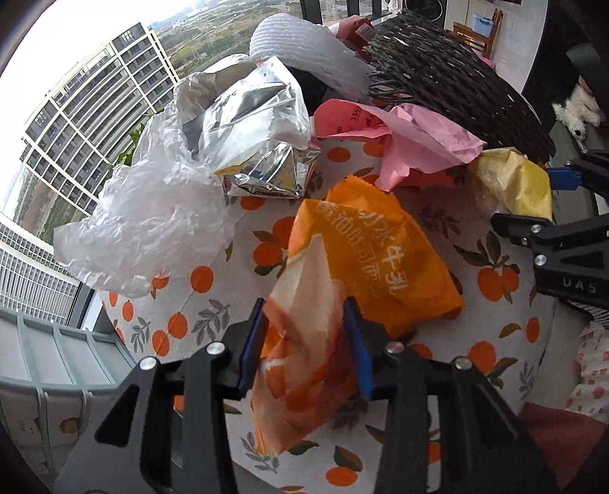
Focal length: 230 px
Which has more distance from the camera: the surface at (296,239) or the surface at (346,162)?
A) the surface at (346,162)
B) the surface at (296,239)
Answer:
A) the surface at (346,162)
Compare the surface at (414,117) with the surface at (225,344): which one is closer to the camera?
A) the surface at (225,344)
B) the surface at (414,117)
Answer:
A) the surface at (225,344)
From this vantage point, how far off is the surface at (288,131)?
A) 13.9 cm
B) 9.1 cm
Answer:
A) 13.9 cm
